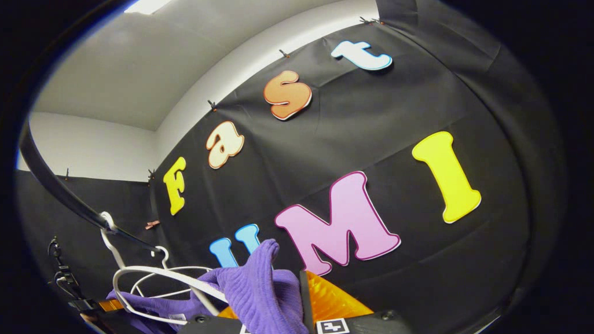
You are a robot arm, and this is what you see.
Prompt: distance from camera to the spot at <400, 186>? [cm] Number only.
Response: 44.6

Prompt: distance from camera to the spot at <358, 122>? [cm] Number only.
Response: 56.2

Prompt: distance from camera to the spot at <330, 96>? [cm] Number only.
Response: 63.3

